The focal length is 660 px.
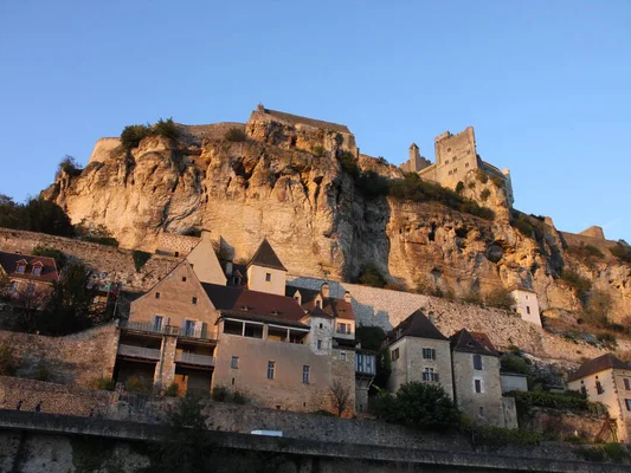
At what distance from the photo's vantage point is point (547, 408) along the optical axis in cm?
3766

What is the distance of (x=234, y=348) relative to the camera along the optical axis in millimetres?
33146

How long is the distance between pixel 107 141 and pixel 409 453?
4246 centimetres

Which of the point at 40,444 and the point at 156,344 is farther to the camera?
the point at 156,344

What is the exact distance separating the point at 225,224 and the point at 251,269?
9.43m

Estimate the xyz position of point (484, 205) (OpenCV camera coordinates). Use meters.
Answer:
(16.68, -3.09, 65.05)

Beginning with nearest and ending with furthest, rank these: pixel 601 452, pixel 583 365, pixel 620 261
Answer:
pixel 601 452
pixel 583 365
pixel 620 261

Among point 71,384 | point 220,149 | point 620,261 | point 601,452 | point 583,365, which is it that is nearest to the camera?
point 71,384

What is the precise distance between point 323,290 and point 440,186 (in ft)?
97.9

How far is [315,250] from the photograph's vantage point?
50.3 m

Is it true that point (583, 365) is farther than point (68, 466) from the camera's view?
Yes

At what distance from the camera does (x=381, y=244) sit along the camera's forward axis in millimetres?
56734

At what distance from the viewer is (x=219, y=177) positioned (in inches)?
2038

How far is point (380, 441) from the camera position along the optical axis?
99.6 feet

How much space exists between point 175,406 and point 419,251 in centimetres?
3306

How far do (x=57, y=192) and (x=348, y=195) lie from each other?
2393cm

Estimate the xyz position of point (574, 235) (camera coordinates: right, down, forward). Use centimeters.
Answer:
(2918, -7, 7433)

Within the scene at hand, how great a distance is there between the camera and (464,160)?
72669 millimetres

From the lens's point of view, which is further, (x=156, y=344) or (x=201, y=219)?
(x=201, y=219)

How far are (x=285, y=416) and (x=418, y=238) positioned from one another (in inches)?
1198

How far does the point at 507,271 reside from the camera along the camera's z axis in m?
58.6

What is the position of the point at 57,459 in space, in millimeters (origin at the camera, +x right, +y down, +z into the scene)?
(-8803, 7610, 22476)

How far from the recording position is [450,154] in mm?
75104
